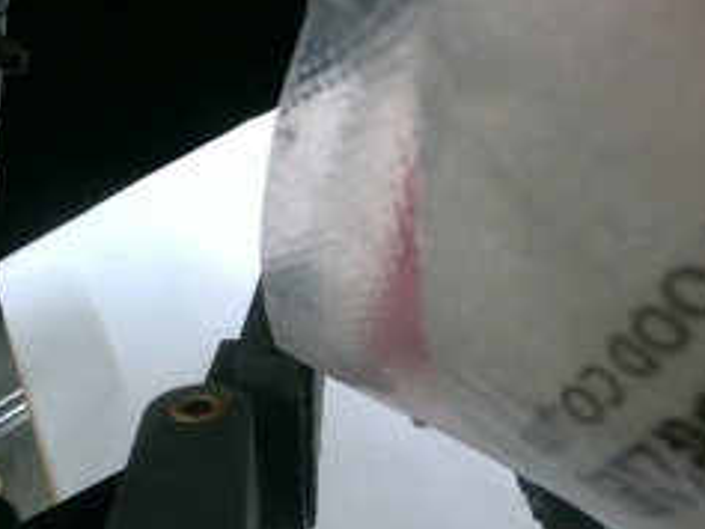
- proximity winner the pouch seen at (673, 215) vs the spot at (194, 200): the pouch seen at (673, 215)
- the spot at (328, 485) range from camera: 0.239 metres
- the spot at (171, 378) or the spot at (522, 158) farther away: the spot at (171, 378)
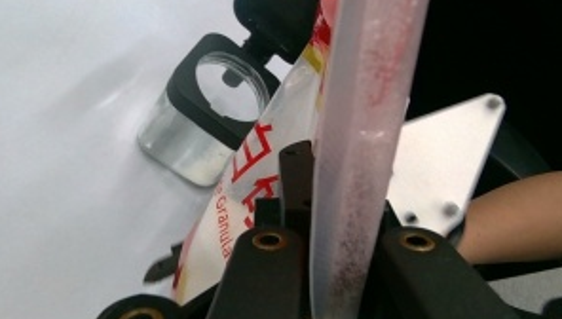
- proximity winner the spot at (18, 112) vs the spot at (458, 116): the spot at (458, 116)
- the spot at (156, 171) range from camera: 0.314 metres
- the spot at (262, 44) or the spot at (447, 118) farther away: the spot at (262, 44)
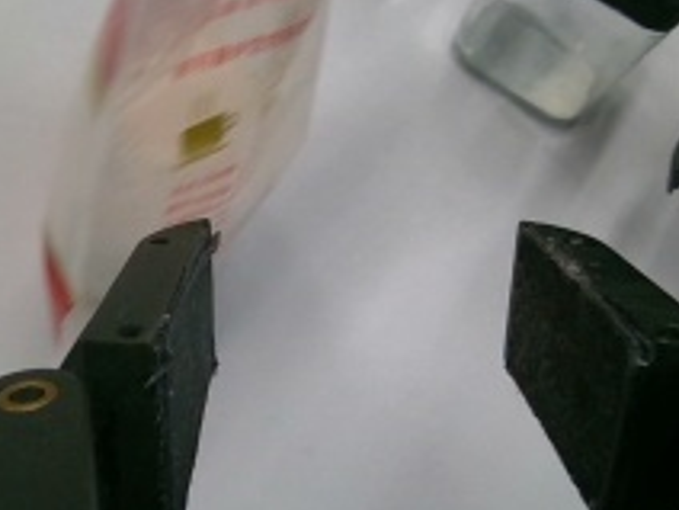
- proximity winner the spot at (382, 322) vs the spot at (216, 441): the spot at (216, 441)
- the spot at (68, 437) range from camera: 0.062 metres
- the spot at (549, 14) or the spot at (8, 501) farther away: the spot at (549, 14)
